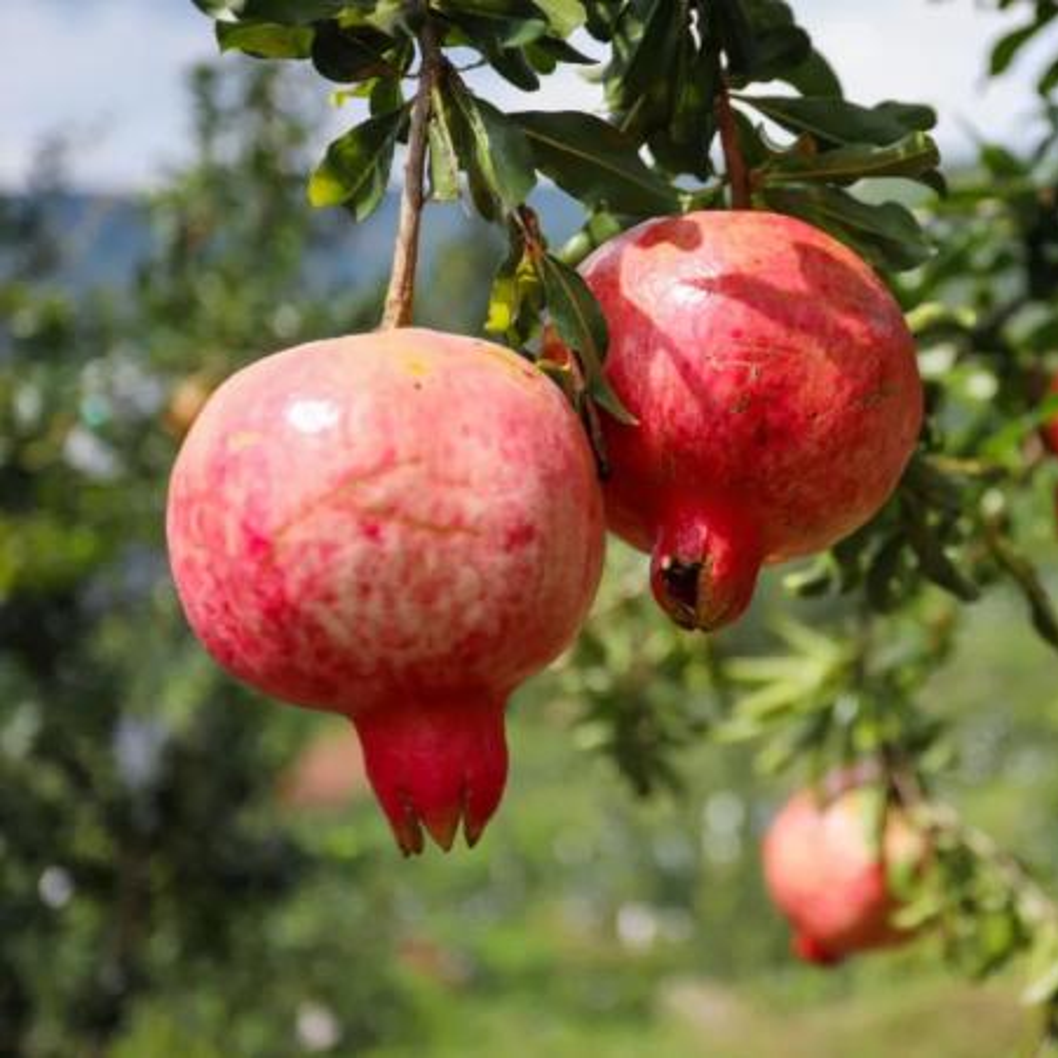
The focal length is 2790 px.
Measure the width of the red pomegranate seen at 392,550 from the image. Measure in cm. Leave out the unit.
8.5
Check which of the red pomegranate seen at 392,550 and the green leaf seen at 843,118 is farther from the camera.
green leaf
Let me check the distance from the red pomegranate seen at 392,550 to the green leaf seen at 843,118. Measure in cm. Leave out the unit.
18.8
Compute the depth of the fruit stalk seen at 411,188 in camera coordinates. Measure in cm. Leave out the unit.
58.9
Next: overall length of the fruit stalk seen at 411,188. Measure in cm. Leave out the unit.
6.5
